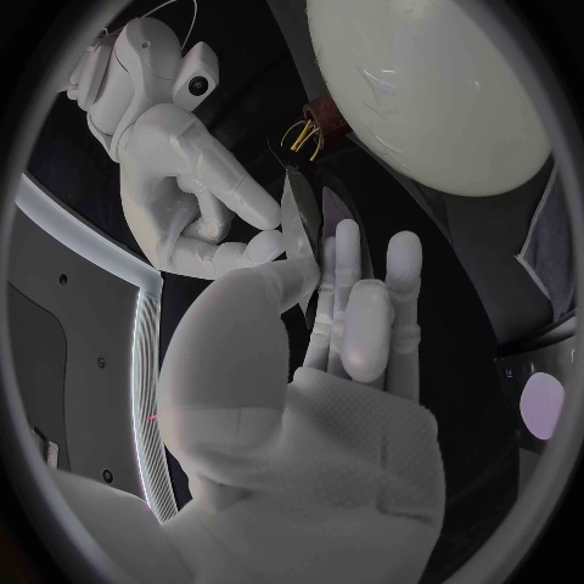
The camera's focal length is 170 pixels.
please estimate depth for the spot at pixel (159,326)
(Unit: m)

1.163

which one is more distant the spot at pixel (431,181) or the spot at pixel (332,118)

spot at pixel (332,118)

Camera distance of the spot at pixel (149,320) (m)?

1.076

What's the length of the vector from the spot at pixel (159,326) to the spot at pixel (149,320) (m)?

0.112

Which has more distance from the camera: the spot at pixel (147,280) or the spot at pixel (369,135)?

spot at pixel (147,280)

